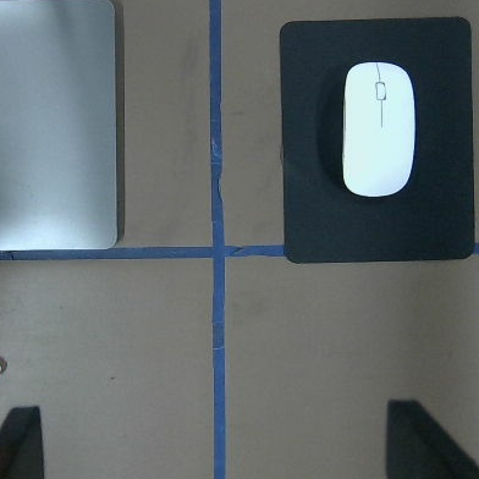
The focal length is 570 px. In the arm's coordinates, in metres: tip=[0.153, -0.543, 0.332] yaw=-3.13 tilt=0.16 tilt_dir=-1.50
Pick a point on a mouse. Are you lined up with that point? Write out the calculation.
Mouse: pixel (379, 110)
Spot straight below the gripper: (188, 295)
Gap right in the picture ≈ 0.159 m
Gap up in the picture ≈ 0.151 m
Picture right, in the arm's axes = (cos(yaw), sin(yaw)) = (cos(-3.13), sin(-3.13)) = (-1.000, -0.012)
Picture up, in the arm's axes = (-sin(yaw), cos(yaw)) = (0.012, -1.000)
Move = gap right × picture right + gap up × picture up = 0.159 × (-1.000, -0.012) + 0.151 × (0.012, -1.000) = (-0.157, -0.153) m
Target = tip + move = (0.153, -0.543) + (-0.157, -0.153) = (-0.004, -0.696) m
Length of the move = √((-0.157)² + (-0.153)²) = 0.219 m
Lined up (within 0.02 m)? 0.219 ≥ 0.02, so no
